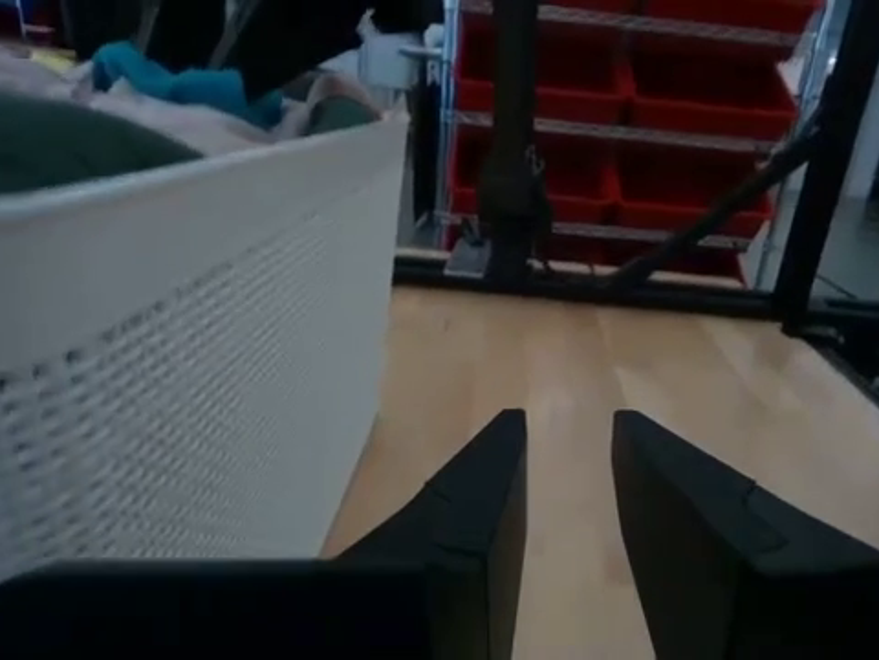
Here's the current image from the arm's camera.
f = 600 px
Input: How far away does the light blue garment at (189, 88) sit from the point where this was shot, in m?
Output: The light blue garment sits about 0.23 m away.
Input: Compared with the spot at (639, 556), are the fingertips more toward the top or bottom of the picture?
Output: The fingertips are closer to the top edge than the spot at (639, 556).
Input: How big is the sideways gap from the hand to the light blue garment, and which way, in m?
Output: Estimate: 0.14 m to the left.
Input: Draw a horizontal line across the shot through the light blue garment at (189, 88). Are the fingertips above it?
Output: No.
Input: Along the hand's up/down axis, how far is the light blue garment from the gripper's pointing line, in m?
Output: 0.07 m up relative to the gripper axis.
